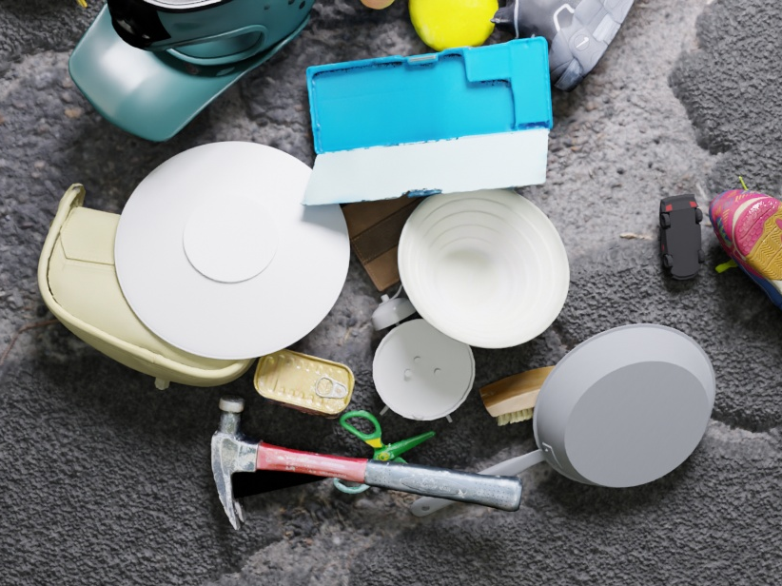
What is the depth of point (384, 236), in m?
0.911
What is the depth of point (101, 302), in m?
0.851
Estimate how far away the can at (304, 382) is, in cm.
91.0
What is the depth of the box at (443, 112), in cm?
86.9
